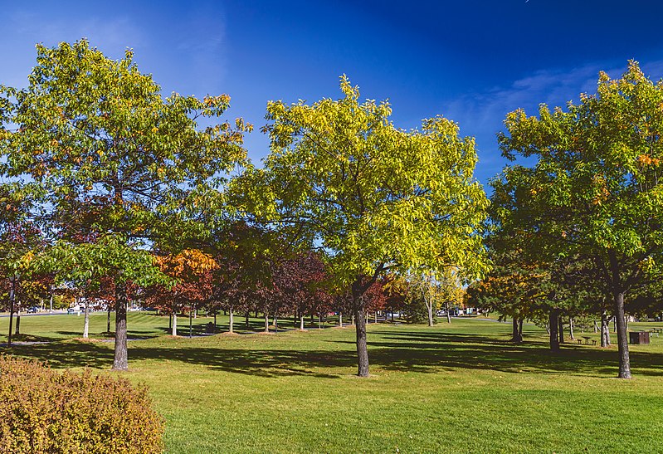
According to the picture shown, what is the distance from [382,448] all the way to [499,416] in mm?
4034

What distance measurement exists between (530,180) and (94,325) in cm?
5389

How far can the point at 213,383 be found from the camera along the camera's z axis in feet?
50.8

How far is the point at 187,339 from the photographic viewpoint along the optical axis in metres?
37.7

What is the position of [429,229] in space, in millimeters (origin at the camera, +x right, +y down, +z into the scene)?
(3159, 80, 15875)

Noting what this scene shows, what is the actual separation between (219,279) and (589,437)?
15697mm

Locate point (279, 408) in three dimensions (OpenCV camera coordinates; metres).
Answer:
(-1.25, 4.34, 11.75)

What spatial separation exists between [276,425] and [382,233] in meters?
6.93

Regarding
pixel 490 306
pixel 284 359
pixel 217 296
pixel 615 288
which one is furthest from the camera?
pixel 217 296

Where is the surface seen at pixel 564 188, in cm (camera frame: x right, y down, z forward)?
(817, -134, 1723)

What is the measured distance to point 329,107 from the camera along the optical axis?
16875 mm

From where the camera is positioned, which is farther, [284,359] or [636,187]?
[284,359]

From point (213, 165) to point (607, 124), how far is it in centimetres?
1458

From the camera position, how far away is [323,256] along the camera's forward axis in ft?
56.2

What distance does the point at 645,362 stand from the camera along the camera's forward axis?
24.6 m

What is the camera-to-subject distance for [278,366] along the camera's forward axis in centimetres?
2072

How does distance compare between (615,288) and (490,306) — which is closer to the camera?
(615,288)

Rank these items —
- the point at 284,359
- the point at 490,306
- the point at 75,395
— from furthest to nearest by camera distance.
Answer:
the point at 490,306
the point at 284,359
the point at 75,395

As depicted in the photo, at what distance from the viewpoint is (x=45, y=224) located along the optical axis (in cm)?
1644

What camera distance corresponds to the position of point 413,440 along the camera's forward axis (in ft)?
29.5

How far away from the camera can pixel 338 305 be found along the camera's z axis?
58.5 m

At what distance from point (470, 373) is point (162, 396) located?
11.7 meters

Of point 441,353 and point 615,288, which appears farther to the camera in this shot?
point 441,353
